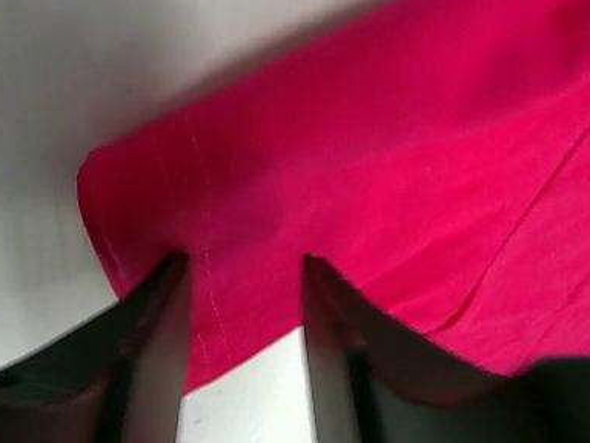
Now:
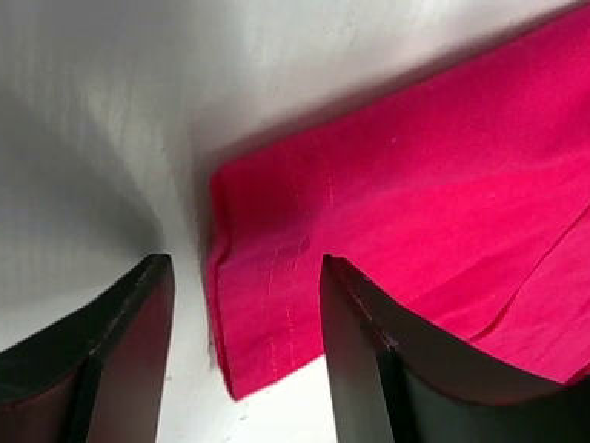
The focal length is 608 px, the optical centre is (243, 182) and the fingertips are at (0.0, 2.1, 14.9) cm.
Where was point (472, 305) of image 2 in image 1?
[430, 292]
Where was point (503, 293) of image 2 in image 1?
[465, 279]
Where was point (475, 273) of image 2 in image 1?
[429, 257]
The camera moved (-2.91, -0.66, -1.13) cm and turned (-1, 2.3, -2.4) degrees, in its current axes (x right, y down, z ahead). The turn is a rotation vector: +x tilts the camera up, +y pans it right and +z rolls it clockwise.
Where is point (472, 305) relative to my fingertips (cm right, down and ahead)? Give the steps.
Same point in image 1: (430, 292)
Lens distortion: small
Corrected for the turn = (430, 292) rotated by (1, -2.3, 2.4) degrees = (399, 287)
Parallax in x = 399 - 472 = -73 px
Pixels from centre = 399 - 243 = 156 px
Depth = (focal length · move right - pixels from centre · move ahead) / parallax = (608 · (-2.91) - 156 · (-1.13)) / (-73) = (-1769.28 - (-176.28)) / (-73) = -1593 / (-73) = 21.8 cm
Right of the camera = (x - centre x) · depth / focal length = (472 - 243) · 21.8 / 608 = 8.2 cm
Down from the camera = (y - centre y) · depth / focal length = (305 - 182) · 21.8 / 608 = 4.4 cm
Offset = (right, down, depth) - fingertips = (8.2, 4.4, 21.8) - (0.0, 2.1, 14.9) = (8.2, 2.3, 6.9) cm
Would the fingertips close on that exact spot? no
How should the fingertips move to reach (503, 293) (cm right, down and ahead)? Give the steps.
Same point in image 1: (465, 279)
Lens distortion: small
Corrected for the turn = (465, 279) rotated by (1, -2.3, 2.4) degrees = (433, 275)
Parallax in x = 433 - 503 = -70 px
Pixels from centre = 433 - 243 = 190 px
Depth = (focal length · move right - pixels from centre · move ahead) / parallax = (608 · (-2.91) - 190 · (-1.13)) / (-70) = (-1769.28 - (-214.7)) / (-70) = -1554.58 / (-70) = 22.2 cm
Right of the camera = (x - centre x) · depth / focal length = (503 - 243) · 22.2 / 608 = 9.5 cm
Down from the camera = (y - centre y) · depth / focal length = (293 - 182) · 22.2 / 608 = 4.1 cm
Offset = (right, down, depth) - fingertips = (9.5, 4.1, 22.2) - (0.0, 2.1, 14.9) = (9.5, 2.0, 7.3) cm
Would the fingertips close on that exact spot? no
